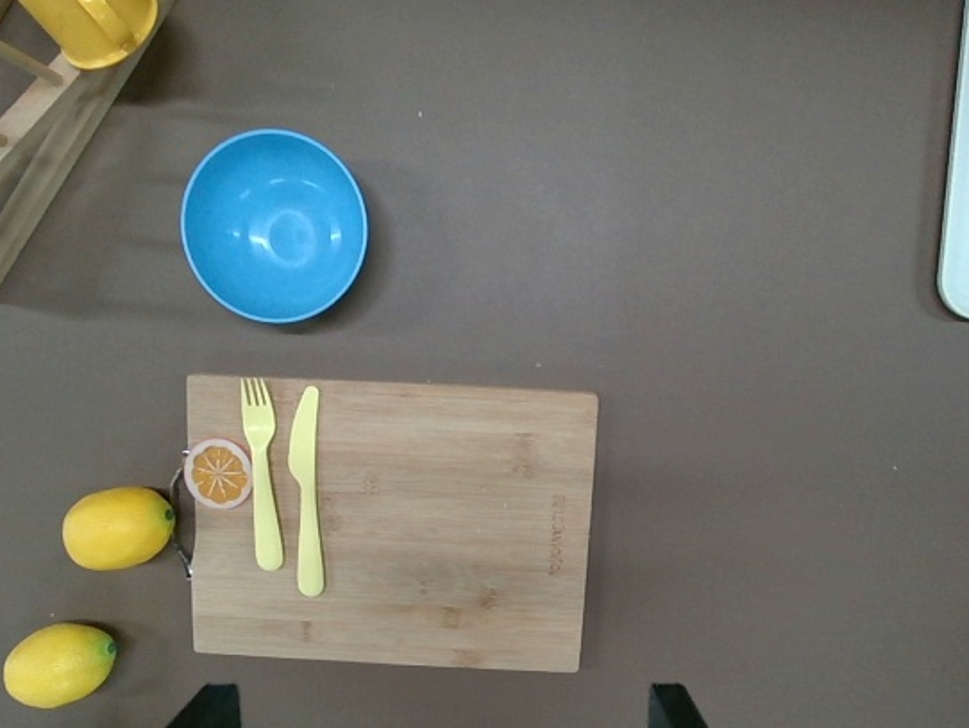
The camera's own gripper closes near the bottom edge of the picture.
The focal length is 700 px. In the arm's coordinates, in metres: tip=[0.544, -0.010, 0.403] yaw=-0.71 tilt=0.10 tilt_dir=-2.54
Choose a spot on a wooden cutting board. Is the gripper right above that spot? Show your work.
Wooden cutting board: pixel (455, 490)
Spot straight below the gripper: (490, 422)
Offset right in the picture ≈ -0.030 m
Offset up in the picture ≈ -0.054 m
Picture right, in the arm's axes = (cos(yaw), sin(yaw)) = (cos(-0.71), sin(-0.71)) = (0.758, -0.652)
Picture up, in the arm's axes = (-sin(yaw), cos(yaw)) = (0.652, 0.758)
Move = offset right × picture right + offset up × picture up = -0.030 × (0.758, -0.652) + (-0.054) × (0.652, 0.758) = (-0.058, -0.021) m
Target = tip + move = (0.544, -0.010) + (-0.058, -0.021) = (0.486, -0.031) m
Length of the move = √((-0.058)² + (-0.021)²) = 0.062 m
Lined up (within 0.02 m)? 0.062 ≥ 0.02, so no
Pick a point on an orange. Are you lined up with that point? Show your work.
Orange: pixel (217, 473)
Spot straight below the gripper: (490, 422)
Offset right in the picture ≈ -0.221 m
Offset up in the picture ≈ -0.036 m
Picture right, in the arm's axes = (cos(yaw), sin(yaw)) = (cos(-0.71), sin(-0.71)) = (0.758, -0.652)
Picture up, in the arm's axes = (-sin(yaw), cos(yaw)) = (0.652, 0.758)
Move = offset right × picture right + offset up × picture up = -0.221 × (0.758, -0.652) + (-0.036) × (0.652, 0.758) = (-0.191, 0.117) m
Target = tip + move = (0.544, -0.010) + (-0.191, 0.117) = (0.353, 0.107) m
Length of the move = √((-0.191)² + 0.117²) = 0.224 m
Lined up (within 0.02 m)? 0.224 ≥ 0.02, so no
